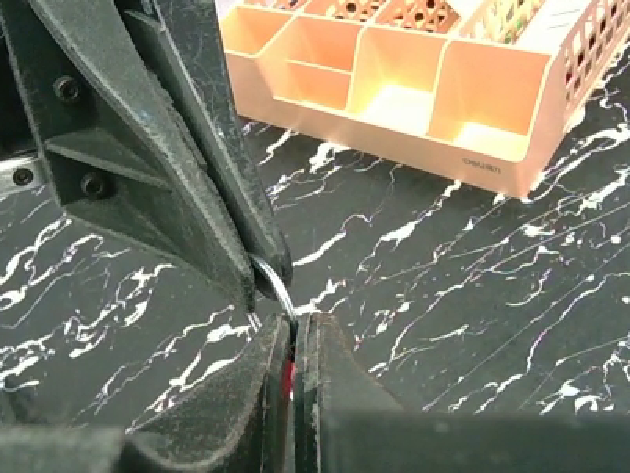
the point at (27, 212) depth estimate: 26.3 in.
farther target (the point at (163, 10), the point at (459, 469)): The point at (163, 10).
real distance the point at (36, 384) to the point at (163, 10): 17.6 in.
